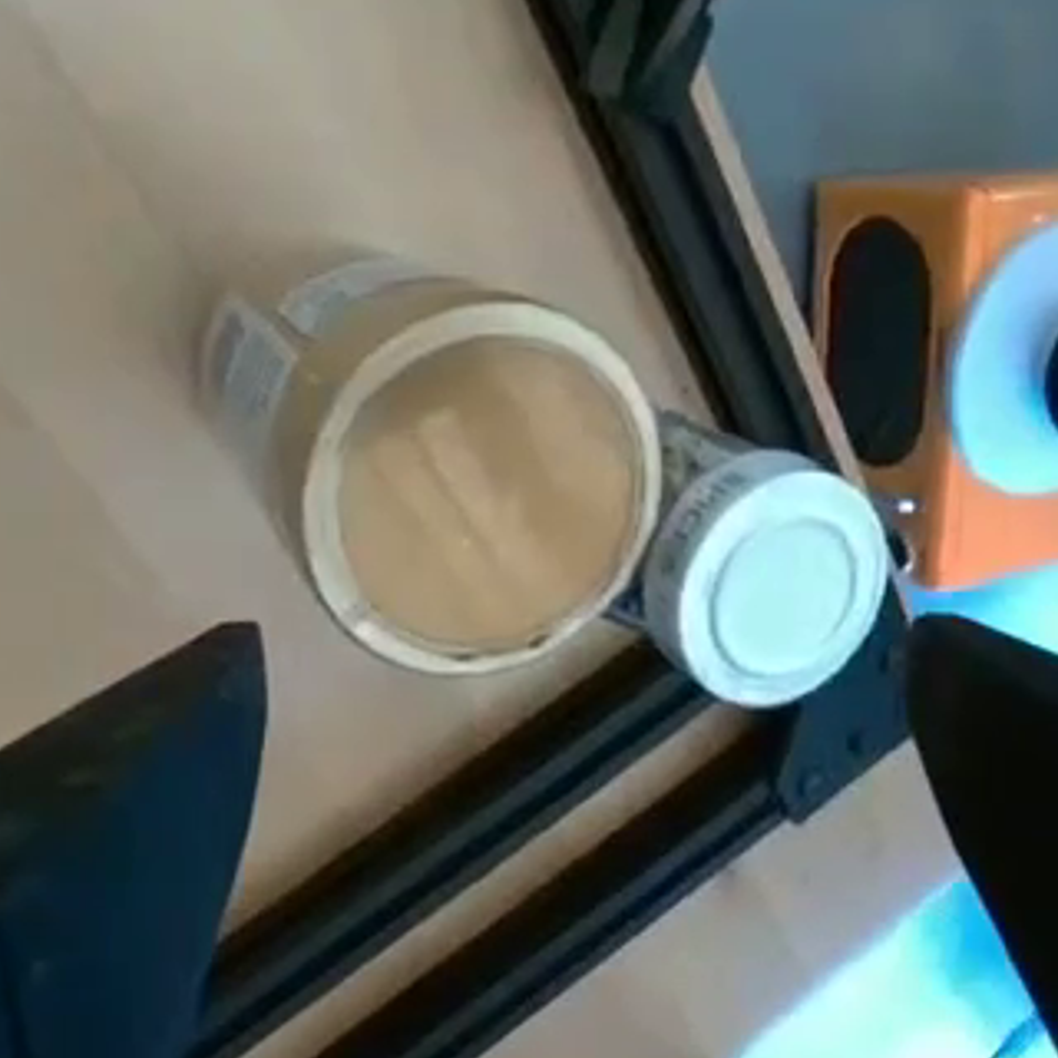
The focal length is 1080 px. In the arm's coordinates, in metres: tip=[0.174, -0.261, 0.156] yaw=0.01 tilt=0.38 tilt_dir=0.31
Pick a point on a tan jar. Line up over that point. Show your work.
Tan jar: at (474, 500)
Spot straight below the gripper: (391, 516)
Offset right in the picture ≈ 0.014 m
Offset up in the picture ≈ 0.001 m
Picture right, in the arm's axes = (cos(yaw), sin(yaw)) = (cos(0.01), sin(0.01)) = (1.000, 0.010)
Picture up, in the arm's axes = (-sin(yaw), cos(yaw)) = (-0.010, 1.000)
Move = offset right × picture right + offset up × picture up = 0.014 × (1.000, 0.010) + 0.001 × (-0.010, 1.000) = (0.014, 0.001) m
New position = tip + move = (0.174, -0.261) + (0.014, 0.001) = (0.188, -0.260) m
Distance to move = √(0.014² + 0.001²) = 0.014 m
Lined up before moving (within 0.02 m)? 0.014 < 0.02, so yes
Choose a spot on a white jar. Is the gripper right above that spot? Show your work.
White jar: at (775, 580)
Spot straight below the gripper: (391, 516)
Offset right in the picture ≈ 0.069 m
Offset up in the picture ≈ -0.017 m
Picture right, in the arm's axes = (cos(yaw), sin(yaw)) = (cos(0.01), sin(0.01)) = (1.000, 0.010)
Picture up, in the arm's axes = (-sin(yaw), cos(yaw)) = (-0.010, 1.000)
Move = offset right × picture right + offset up × picture up = 0.069 × (1.000, 0.010) + (-0.017) × (-0.010, 1.000) = (0.069, -0.016) m
New position = tip + move = (0.174, -0.261) + (0.069, -0.016) = (0.243, -0.277) m
Distance to move = √(0.069² + (-0.016)²) = 0.071 m
Lined up (within 0.02 m)? 0.071 ≥ 0.02, so no
